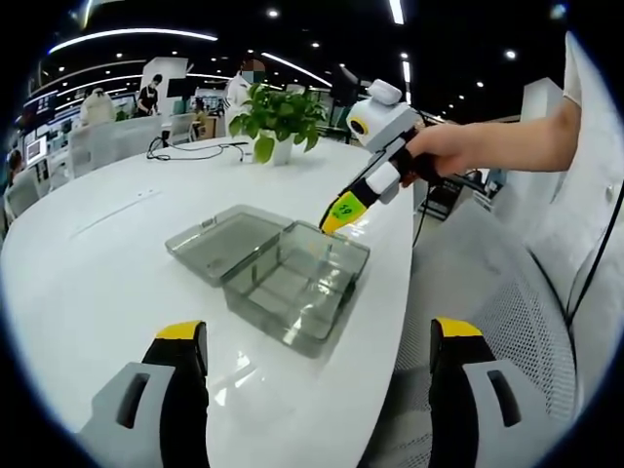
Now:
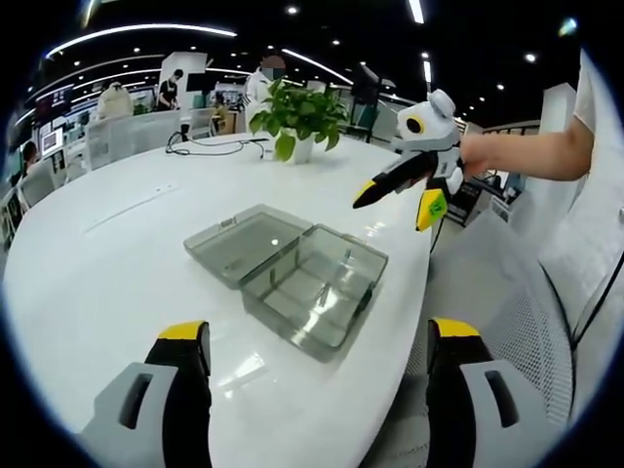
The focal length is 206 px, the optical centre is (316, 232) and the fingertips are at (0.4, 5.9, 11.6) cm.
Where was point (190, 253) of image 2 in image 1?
[172, 254]
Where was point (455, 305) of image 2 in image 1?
[441, 295]
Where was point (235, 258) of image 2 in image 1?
[216, 257]
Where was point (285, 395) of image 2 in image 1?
[274, 393]
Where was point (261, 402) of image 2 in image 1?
[252, 401]
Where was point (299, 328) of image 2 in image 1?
[289, 325]
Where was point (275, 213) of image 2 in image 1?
[255, 212]
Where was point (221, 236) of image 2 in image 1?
[203, 236]
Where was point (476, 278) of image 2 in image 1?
[460, 267]
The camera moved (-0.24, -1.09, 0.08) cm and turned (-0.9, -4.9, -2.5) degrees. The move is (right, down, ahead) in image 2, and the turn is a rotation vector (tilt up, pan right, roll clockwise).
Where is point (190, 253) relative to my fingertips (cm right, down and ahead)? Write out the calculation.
Same point in image 1: (172, 254)
Lens distortion: too large to triangulate
Estimated depth ≈ 22.7 cm
Right of the camera ≈ -16.1 cm
Down from the camera ≈ 2.7 cm
From the fingertips = (right, down, depth) - fingertips = (-16.1, 2.7, 22.7) - (0.4, 5.9, 11.6) = (-16.5, -3.2, 11.1) cm
Is that point where the fingertips would close? no
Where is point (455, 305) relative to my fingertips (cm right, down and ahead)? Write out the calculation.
Same point in image 1: (441, 295)
Lens distortion: too large to triangulate
Estimated depth ≈ 22.6 cm
Right of the camera ≈ 19.5 cm
Down from the camera ≈ 10.2 cm
From the fingertips = (right, down, depth) - fingertips = (19.5, 10.2, 22.6) - (0.4, 5.9, 11.6) = (19.1, 4.3, 11.0) cm
Is that point where the fingertips would close? no
